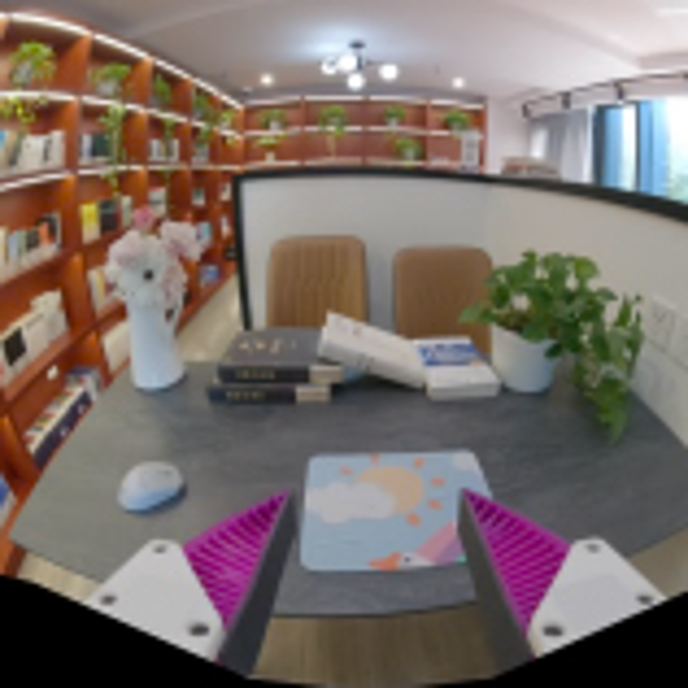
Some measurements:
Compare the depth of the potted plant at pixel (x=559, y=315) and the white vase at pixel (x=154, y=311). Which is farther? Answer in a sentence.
From the camera's viewpoint, the farther of the potted plant at pixel (x=559, y=315) and the white vase at pixel (x=154, y=311) is the white vase.
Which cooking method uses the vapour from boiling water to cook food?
Steaming
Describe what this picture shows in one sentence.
A gripper with two magenta-ribbed fingers reaches toward a desk holding a mouse, a mouse pad, books, a vase of flowers and a leafy plant, in a room lined with bookshelves.
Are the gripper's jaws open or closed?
Open
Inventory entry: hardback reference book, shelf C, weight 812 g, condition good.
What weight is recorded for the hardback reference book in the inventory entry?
812 g
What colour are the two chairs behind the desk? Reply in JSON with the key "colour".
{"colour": "brown"}
